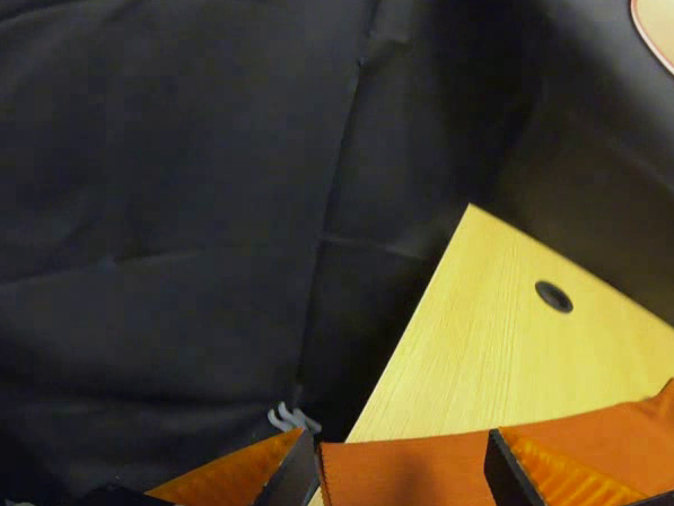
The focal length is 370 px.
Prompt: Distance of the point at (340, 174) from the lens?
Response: 48.5 cm

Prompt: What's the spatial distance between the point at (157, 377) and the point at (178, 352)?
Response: 6.2 cm

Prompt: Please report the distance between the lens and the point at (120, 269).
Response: 37.8 cm

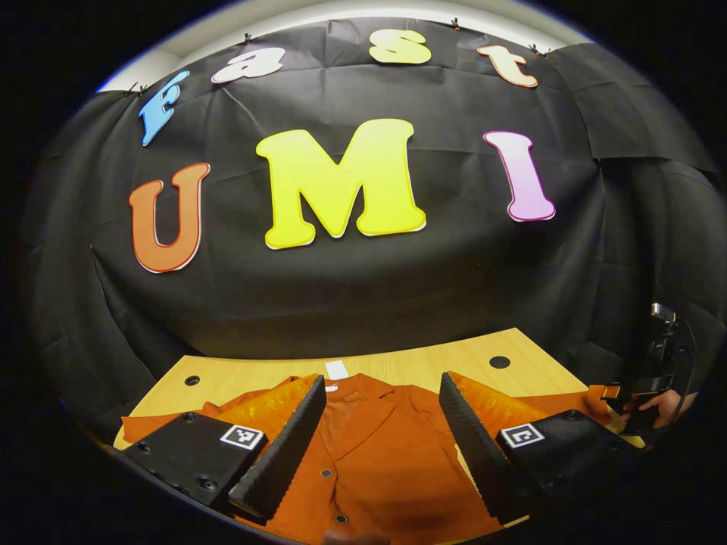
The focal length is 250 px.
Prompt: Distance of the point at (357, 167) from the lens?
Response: 48.8 cm

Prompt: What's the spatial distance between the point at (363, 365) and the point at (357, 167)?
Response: 54.0 cm

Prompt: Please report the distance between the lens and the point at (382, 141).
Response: 47.6 cm

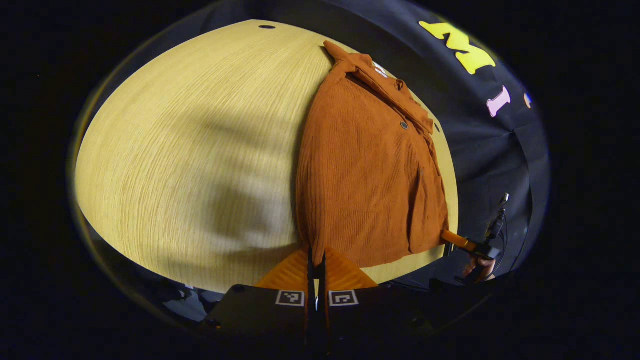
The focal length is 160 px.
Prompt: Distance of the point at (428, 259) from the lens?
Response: 28.5 cm

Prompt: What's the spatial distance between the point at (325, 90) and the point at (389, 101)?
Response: 18.0 cm

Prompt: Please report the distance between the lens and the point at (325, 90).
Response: 17.9 cm

